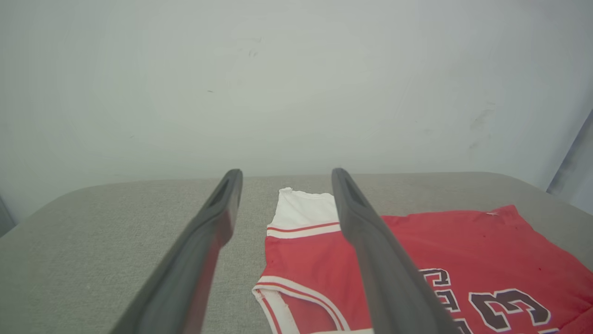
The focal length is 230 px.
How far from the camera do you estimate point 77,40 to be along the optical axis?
471mm

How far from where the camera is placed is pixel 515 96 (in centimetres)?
71.2

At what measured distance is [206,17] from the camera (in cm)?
49.7

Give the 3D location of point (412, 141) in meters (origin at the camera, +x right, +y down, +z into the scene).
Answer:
(0.367, -0.058, 0.713)

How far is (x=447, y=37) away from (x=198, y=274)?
78.3cm

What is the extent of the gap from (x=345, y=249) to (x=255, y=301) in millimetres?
127

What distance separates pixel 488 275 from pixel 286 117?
1.660 feet

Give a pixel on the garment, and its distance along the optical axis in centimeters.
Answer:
[440,260], 28.9 centimeters

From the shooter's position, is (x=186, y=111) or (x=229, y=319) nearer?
(x=229, y=319)

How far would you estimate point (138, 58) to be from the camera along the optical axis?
505 millimetres

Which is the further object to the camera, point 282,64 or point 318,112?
point 318,112

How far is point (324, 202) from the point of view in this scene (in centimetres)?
39.3

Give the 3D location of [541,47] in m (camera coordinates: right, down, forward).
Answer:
(0.766, -0.350, 0.656)

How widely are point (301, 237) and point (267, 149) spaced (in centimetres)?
36.8

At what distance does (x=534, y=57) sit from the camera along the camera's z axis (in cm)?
66.6

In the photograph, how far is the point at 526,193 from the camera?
48.5cm

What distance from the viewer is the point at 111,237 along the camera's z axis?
0.302 m

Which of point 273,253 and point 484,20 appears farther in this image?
point 484,20
